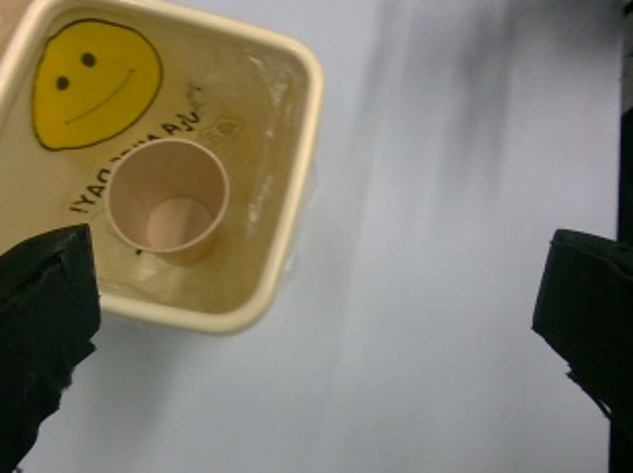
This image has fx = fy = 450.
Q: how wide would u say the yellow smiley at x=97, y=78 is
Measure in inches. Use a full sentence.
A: The yellow smiley at x=97, y=78 measures 2.7 inches across.
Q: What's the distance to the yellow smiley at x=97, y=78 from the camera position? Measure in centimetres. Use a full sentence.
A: The range from the camera to the yellow smiley at x=97, y=78 is 26.3 centimetres.
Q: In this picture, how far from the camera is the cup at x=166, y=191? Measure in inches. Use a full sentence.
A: Measured from the camera, the cup at x=166, y=191 is 13.0 inches away.
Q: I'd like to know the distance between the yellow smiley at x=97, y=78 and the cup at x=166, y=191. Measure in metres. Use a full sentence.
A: The distance separating the yellow smiley at x=97, y=78 and the cup at x=166, y=191 is roughly 0.095 metres.
